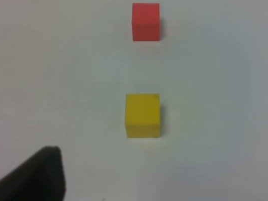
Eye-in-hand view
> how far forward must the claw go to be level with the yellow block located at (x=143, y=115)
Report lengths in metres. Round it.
Roughly 0.21 metres.
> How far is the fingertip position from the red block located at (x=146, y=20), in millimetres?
Roughly 331 millimetres.
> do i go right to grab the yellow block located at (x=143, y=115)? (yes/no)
No.
